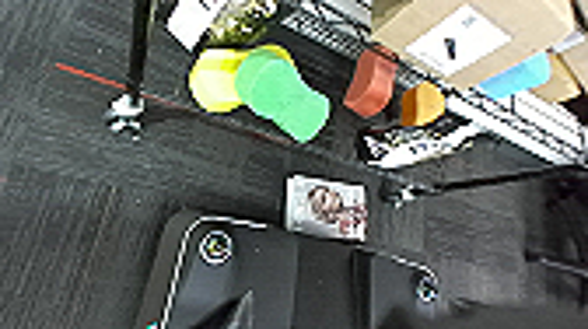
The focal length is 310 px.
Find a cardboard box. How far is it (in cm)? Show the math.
Location: (446, 29)
Endpoints: (379, 43), (554, 43)
Span in pixels = 554 - 379 = 175 px
True span ≈ 18.6 cm
Distance = focal length * true span / span in pixels = 310 * 18.6 / 175 = 32.9 cm
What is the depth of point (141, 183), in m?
0.78
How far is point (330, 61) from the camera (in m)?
1.08
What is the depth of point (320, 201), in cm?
95.6
